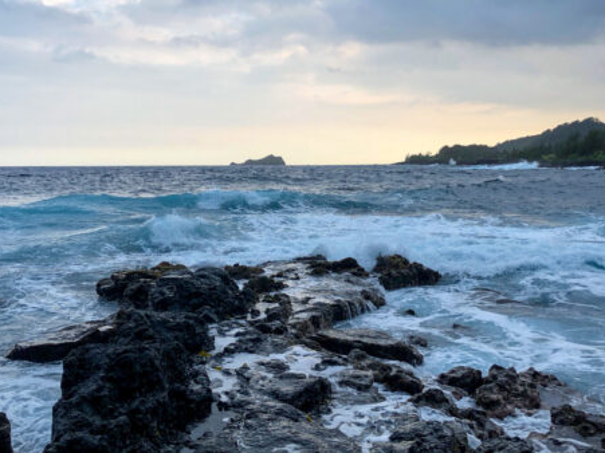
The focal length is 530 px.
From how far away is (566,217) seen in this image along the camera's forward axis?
1956cm

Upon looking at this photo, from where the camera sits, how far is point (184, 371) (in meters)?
4.41

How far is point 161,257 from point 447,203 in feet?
53.9

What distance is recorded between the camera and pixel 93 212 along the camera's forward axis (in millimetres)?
21254

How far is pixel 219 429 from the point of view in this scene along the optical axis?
386cm

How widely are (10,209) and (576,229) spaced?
20253 mm

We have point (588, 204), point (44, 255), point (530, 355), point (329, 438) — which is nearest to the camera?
point (329, 438)

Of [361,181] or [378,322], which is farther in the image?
[361,181]

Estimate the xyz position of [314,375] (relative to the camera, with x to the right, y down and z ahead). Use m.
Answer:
(0.11, 1.38, 4.91)

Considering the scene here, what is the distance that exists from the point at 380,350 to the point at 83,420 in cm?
356

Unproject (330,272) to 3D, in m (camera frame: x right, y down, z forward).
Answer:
(0.56, 0.91, 10.47)

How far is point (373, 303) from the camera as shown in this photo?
29.0 feet

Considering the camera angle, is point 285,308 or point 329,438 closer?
point 329,438

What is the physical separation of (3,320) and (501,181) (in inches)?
1618

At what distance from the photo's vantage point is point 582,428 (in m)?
4.43

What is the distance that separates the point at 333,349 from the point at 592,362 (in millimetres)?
3113

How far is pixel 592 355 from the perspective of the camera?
656 centimetres

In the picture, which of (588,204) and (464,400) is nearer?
(464,400)

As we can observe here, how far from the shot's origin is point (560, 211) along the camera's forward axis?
70.9ft

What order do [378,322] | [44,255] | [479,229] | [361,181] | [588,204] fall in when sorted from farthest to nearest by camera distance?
[361,181], [588,204], [479,229], [44,255], [378,322]

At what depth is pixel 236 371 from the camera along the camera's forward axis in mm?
4917

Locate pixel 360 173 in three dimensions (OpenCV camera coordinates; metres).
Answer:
(7.34, -6.73, 67.30)

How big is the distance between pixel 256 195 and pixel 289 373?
71.8ft
